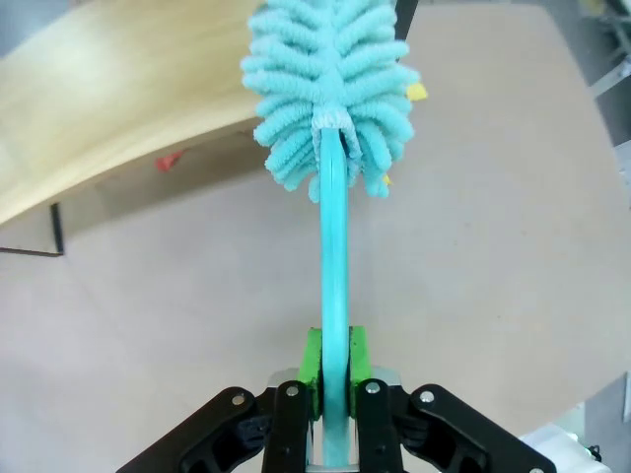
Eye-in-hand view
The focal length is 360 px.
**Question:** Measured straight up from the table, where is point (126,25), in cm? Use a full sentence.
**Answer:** Measured up from the table, point (126,25) is at 16.1 cm.

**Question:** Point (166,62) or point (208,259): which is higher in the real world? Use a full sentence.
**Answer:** The one that's higher is point (166,62).

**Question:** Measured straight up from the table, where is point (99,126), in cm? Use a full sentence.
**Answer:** Point (99,126) is 16.2 cm above the table.

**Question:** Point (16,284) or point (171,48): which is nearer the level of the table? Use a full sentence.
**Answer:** The one that's lower is point (16,284).

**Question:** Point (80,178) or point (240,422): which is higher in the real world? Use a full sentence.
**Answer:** Of point (80,178) and point (240,422), point (240,422) is higher.

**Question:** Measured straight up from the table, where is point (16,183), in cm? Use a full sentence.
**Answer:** Relative to the table, the height of point (16,183) is 16.3 cm.

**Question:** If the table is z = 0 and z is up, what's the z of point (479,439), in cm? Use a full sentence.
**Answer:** Point (479,439) is 29.9 cm above the table.

